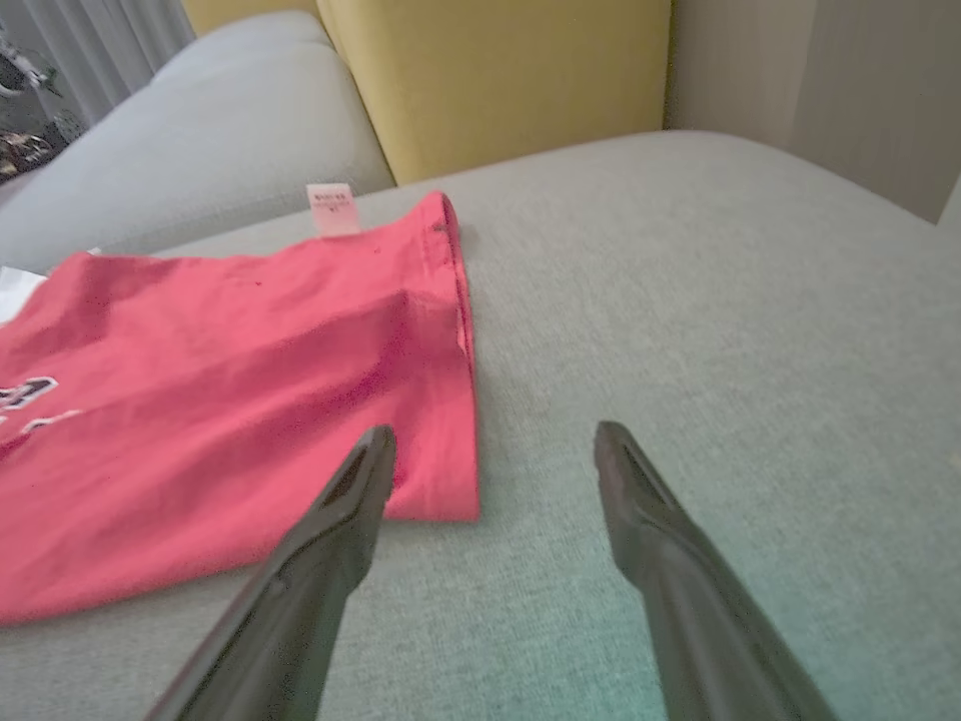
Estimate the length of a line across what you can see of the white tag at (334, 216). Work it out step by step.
Actual span ≈ 2.9 cm
Opposite edges: (329, 183), (338, 234)
Span in pixels = √((338 - 329)² + (234 - 183)²) = 52 px
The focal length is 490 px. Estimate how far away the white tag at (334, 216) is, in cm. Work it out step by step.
Distance = focal length · actual span / span in pixels = 490 · 2.9 / 52 = 27.3 cm
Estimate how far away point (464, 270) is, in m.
0.271
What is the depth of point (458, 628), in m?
0.147
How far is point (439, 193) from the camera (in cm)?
28.9
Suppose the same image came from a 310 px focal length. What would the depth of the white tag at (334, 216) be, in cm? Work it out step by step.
Distance = focal length · actual span / span in pixels = 310 · 2.9 / 52 = 17.3 cm
